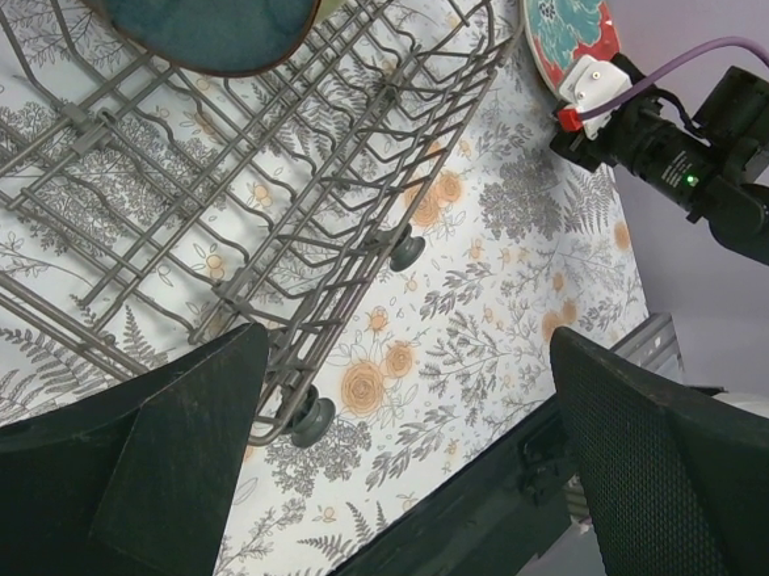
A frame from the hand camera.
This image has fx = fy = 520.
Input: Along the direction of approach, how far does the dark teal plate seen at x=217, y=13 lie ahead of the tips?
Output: Around 18.7cm to go.
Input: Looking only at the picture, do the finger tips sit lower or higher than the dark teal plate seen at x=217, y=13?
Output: The finger tips are lower in the picture.
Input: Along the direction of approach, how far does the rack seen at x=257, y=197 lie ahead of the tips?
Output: Around 18.6cm to go.
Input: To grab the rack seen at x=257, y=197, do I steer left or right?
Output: left
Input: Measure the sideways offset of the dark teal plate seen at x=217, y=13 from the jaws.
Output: 9.8cm to the left to line up with the dark teal plate seen at x=217, y=13.
